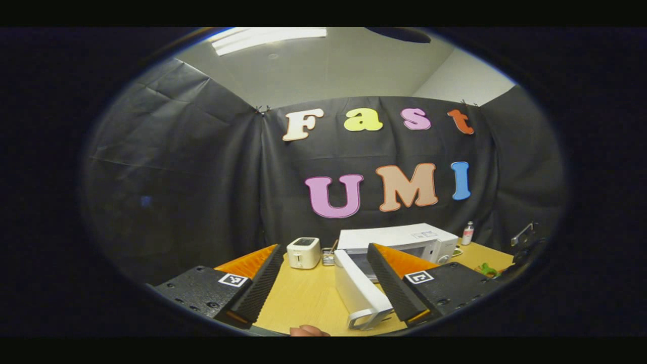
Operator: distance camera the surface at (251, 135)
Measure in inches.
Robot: Its depth is about 35.9 inches.
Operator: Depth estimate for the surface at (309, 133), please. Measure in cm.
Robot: Close to 90.2 centimetres.
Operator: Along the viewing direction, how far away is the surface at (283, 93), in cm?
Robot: Depth: 133.9 centimetres.
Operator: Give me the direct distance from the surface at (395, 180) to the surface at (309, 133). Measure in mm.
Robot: Close to 572 millimetres.
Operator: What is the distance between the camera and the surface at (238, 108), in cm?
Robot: Roughly 79.2 centimetres.
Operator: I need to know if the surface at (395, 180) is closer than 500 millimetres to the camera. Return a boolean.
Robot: false
